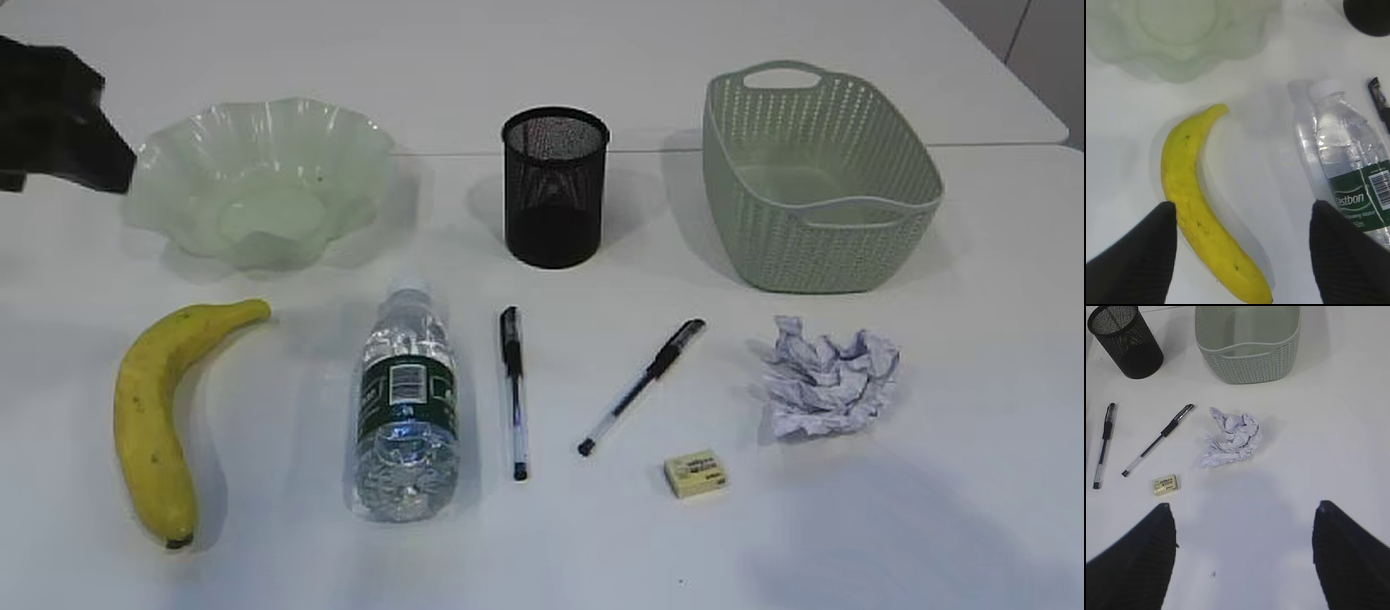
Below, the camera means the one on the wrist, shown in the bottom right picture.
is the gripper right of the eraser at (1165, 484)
yes
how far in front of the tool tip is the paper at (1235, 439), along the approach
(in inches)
11.7 inches
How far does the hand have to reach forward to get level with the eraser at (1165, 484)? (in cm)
27.6 centimetres
